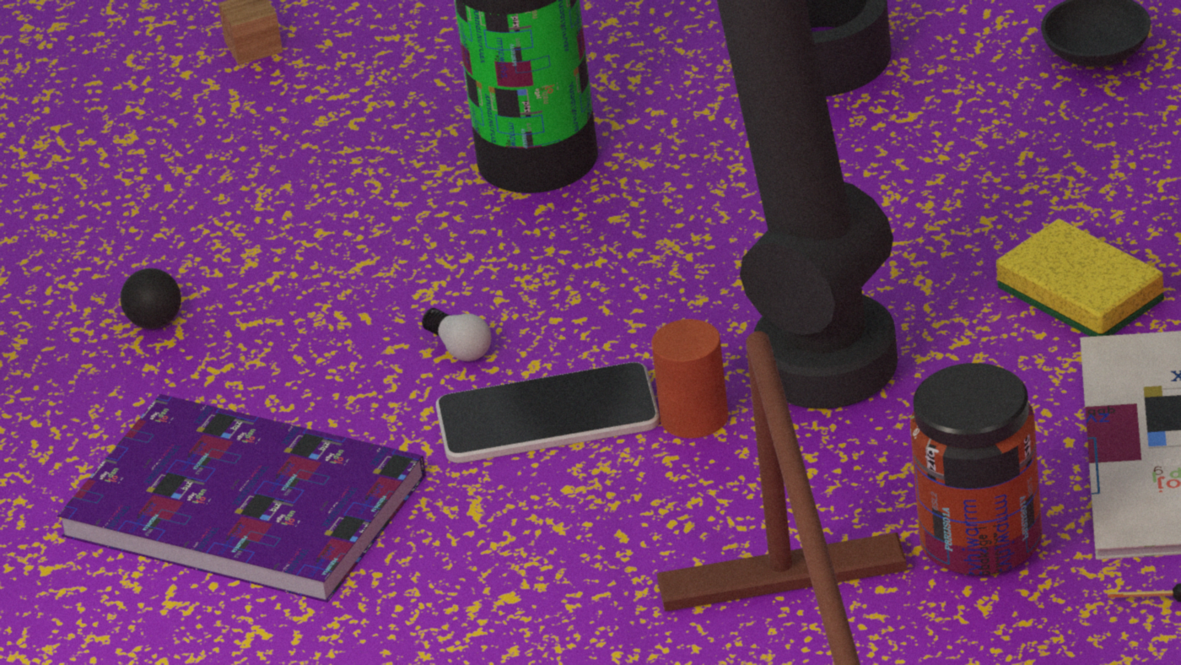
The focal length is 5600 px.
Is distance camera to the block at <250, 29> smaller than 9 ft? Answer in JSON.
=> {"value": false}
What's the distance to the book at <243, 497> from the camera position, in feet? Answer in JSON.
=> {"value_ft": 12.3}
Not the pixel distance, the real one: how far is the block at <250, 29> from the phone at <547, 412>, in feet? Answer in JSON.
=> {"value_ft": 1.7}
What's the distance to the spot at pixel <872, 13> from the camera position, in feet? Answer in JSON.
=> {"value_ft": 13.4}
Let me know whether the sponge at <1080, 279> is farther from the camera than 20 ft. Answer in JSON.
=> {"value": false}
does the phone at <547, 412> exceed 8 ft in distance from the camera
Answer in JSON.
=> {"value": true}
